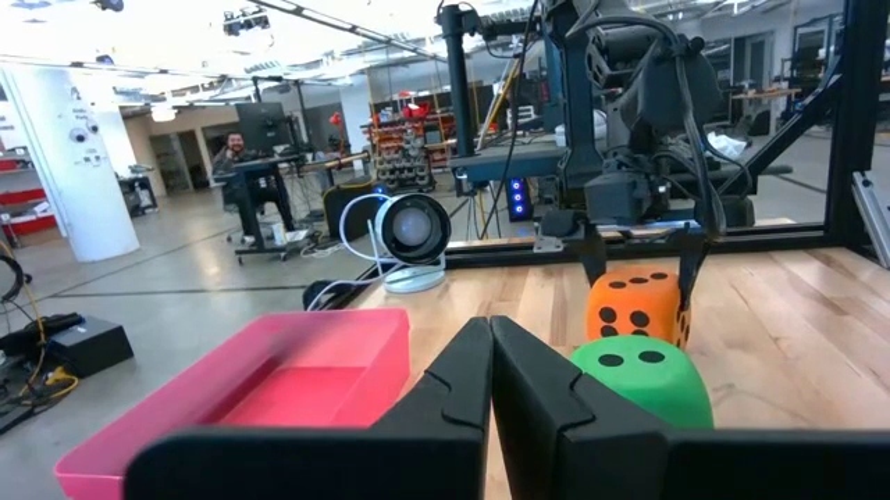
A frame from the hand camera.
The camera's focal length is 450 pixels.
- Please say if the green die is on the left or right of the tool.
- right
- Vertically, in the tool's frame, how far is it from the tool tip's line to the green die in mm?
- 115 millimetres down
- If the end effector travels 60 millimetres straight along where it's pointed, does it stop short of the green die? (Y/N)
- Y
